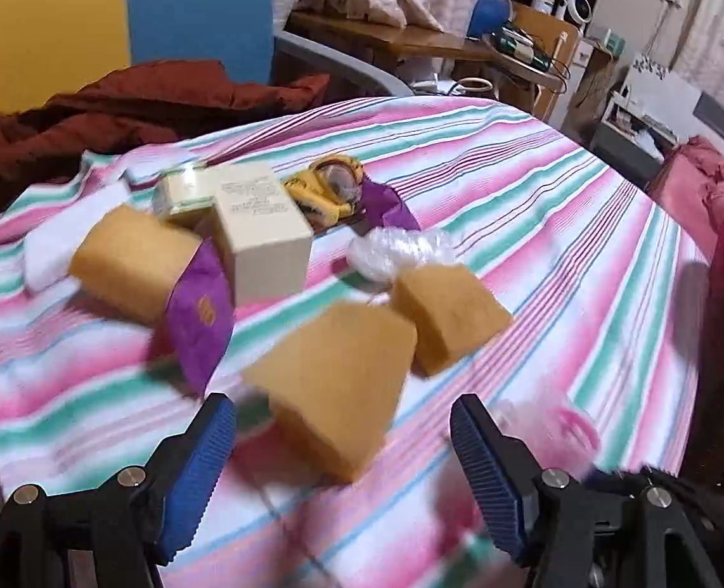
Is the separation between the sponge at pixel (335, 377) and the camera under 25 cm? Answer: Yes.
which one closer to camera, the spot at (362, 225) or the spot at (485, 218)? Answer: Comparing how far the spot at (362, 225) and the spot at (485, 218) are from the camera, the nearer is the spot at (362, 225).
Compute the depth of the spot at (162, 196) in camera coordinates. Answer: Measured from the camera, the spot at (162, 196) is 21.5 cm away.
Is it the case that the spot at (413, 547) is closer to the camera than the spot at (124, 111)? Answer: Yes.
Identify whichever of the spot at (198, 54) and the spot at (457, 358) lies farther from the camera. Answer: Of the spot at (198, 54) and the spot at (457, 358), the camera is farther from the spot at (198, 54).
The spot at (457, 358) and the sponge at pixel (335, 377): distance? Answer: The estimated distance from the sponge at pixel (335, 377) to the spot at (457, 358) is 11.0 cm.
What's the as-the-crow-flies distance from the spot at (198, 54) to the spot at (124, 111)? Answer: The spot at (198, 54) and the spot at (124, 111) are 47.9 cm apart.
